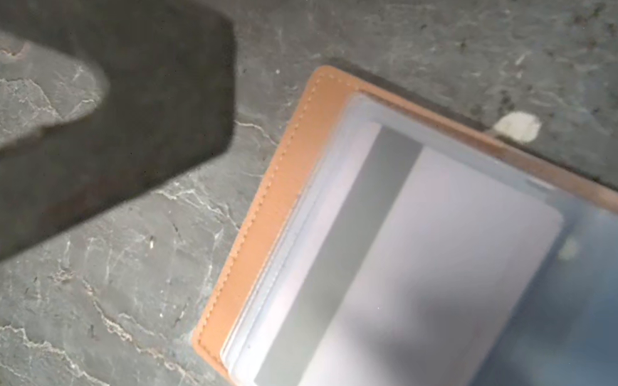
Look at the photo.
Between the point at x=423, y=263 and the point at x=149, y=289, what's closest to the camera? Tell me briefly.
Closer: the point at x=423, y=263
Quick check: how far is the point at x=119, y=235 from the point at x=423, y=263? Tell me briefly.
About 12.1 cm, straight-line.
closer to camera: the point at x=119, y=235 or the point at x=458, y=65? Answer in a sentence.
The point at x=458, y=65 is closer to the camera.
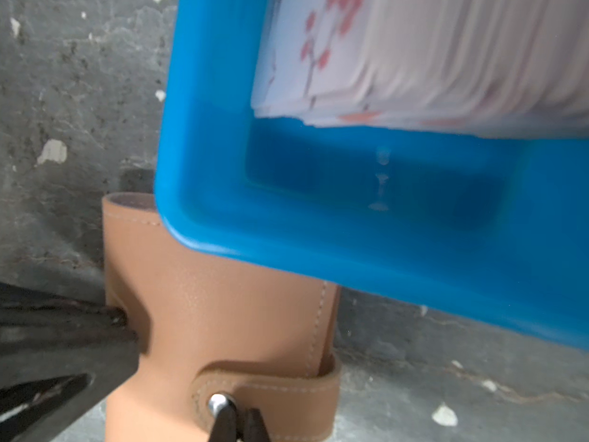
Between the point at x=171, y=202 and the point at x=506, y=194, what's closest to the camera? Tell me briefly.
Closer: the point at x=171, y=202
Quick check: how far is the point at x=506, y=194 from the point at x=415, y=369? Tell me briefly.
About 5.6 cm, straight-line.
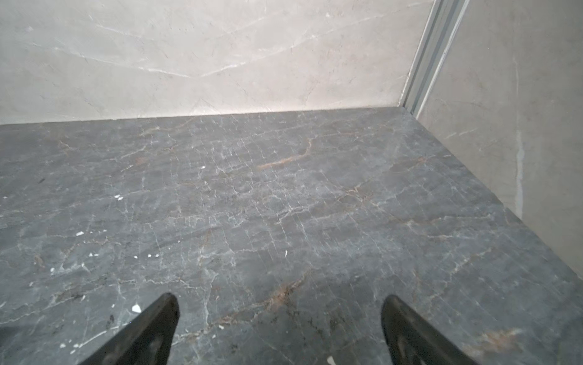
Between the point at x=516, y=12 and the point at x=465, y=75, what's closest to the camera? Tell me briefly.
Closer: the point at x=516, y=12
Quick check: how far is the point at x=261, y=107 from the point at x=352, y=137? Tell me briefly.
About 21.5 cm, straight-line.
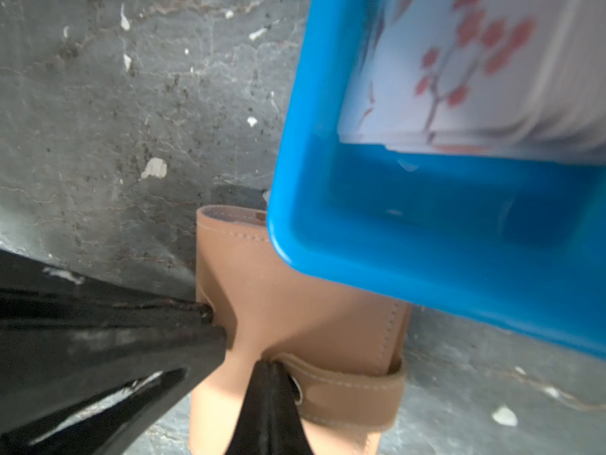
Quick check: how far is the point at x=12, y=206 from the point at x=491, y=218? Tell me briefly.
About 20.3 cm, straight-line.
